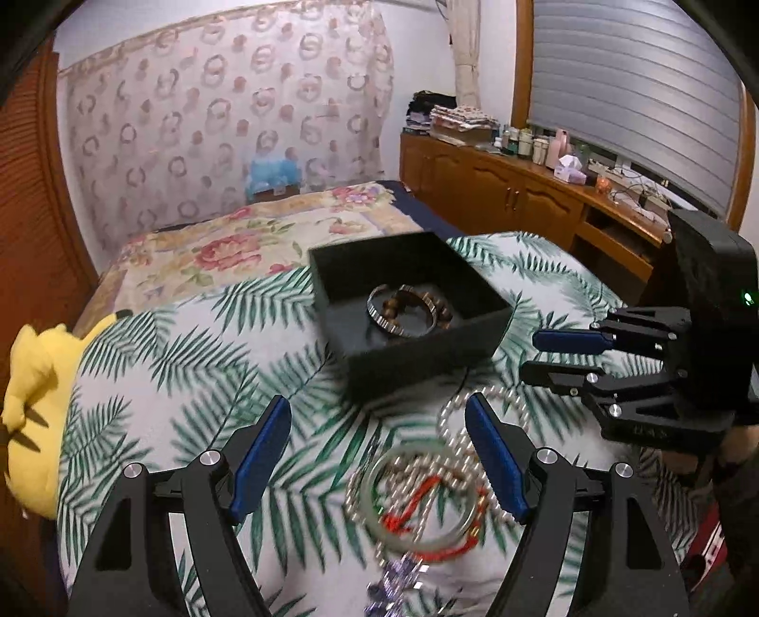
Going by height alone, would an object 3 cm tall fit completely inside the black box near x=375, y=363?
yes
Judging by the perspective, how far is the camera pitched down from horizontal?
~42°
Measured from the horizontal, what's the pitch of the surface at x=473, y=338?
~88°
